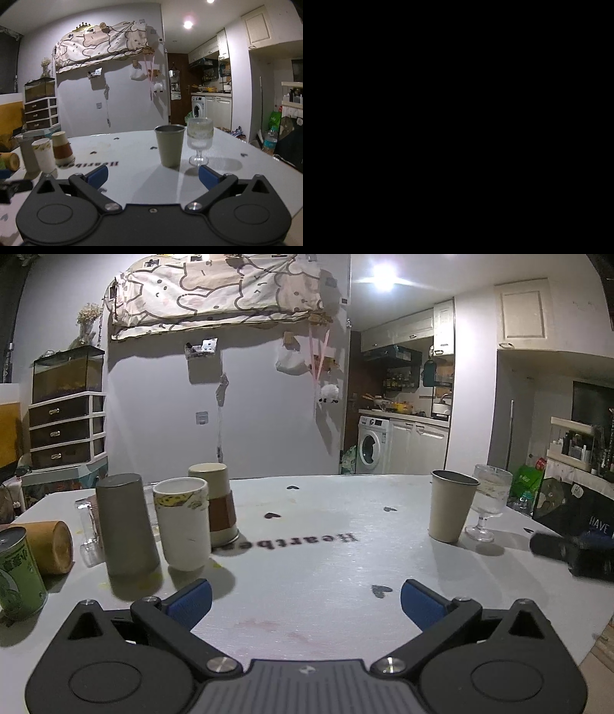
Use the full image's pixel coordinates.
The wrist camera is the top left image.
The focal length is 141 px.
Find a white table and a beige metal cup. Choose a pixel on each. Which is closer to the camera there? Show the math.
White table: at (132, 182), depth ≈ 32.3 cm
Beige metal cup: at (169, 145), depth ≈ 35.8 cm
Compare the depths: 32.3 < 35.8
Closer to the camera: white table
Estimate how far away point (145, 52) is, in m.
1.17
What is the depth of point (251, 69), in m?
1.30
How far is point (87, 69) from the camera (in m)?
1.16
